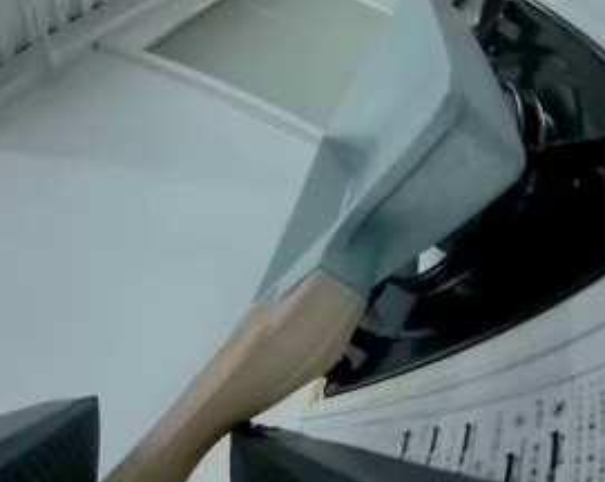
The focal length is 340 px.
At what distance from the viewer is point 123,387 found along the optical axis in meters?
0.960

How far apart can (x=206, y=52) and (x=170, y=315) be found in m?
2.210

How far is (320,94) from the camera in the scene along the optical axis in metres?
2.608

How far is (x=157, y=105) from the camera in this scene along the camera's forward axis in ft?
5.387

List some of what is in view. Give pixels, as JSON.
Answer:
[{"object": "frying pan", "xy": [418, 150]}]

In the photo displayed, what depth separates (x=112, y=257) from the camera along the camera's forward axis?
3.772ft

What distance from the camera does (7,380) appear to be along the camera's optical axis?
0.775 meters

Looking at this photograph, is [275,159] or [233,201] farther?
[275,159]

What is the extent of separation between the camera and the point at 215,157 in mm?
1608

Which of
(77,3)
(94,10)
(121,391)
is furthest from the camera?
(94,10)

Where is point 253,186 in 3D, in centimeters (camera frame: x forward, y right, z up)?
(160.6, -22.4, 26.1)

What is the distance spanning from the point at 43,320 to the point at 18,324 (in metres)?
0.096

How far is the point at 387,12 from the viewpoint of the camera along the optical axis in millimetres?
4300

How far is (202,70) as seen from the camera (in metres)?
2.282

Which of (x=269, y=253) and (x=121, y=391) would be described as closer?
(x=121, y=391)

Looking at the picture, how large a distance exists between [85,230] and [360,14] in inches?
167.26

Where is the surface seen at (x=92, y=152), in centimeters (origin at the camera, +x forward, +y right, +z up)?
(133.4, -95.0, 43.3)

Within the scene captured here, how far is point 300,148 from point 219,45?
4.707 feet
